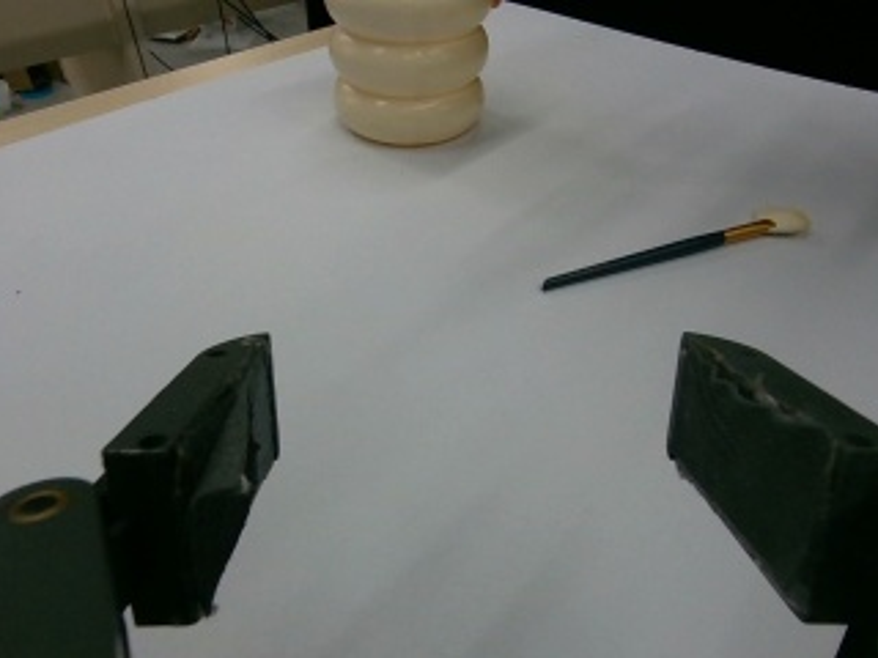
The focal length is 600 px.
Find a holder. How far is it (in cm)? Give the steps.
Location: (410, 69)
Endpoints: (336, 74), (481, 74)
Apparent size = 481 - 336 = 145 px
True size ≈ 9.2 cm
Depth = focal length * true size / apparent size = 600 * 9.2 / 145 = 38.1 cm
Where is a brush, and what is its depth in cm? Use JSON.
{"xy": [670, 250], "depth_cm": 30.7}
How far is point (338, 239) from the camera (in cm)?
31.8
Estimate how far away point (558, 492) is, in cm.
21.1
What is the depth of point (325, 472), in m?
0.214
